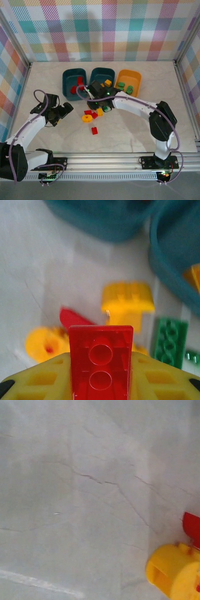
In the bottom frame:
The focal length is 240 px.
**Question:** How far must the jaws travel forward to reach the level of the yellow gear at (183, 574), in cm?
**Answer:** 5.9 centimeters

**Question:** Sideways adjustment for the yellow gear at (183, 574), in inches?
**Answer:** right by 2.3 inches

